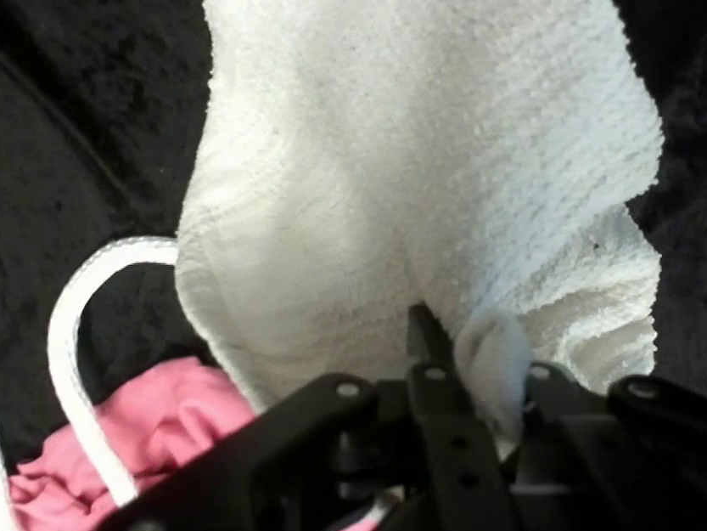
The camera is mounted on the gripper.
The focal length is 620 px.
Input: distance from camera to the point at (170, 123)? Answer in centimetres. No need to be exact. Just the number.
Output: 29
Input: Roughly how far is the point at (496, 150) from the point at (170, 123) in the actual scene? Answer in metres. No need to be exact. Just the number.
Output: 0.18
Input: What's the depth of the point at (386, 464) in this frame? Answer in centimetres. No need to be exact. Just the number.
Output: 12
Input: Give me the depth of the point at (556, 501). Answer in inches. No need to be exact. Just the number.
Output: 4
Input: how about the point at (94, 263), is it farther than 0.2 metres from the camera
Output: yep
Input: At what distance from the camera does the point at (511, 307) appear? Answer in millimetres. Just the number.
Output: 155
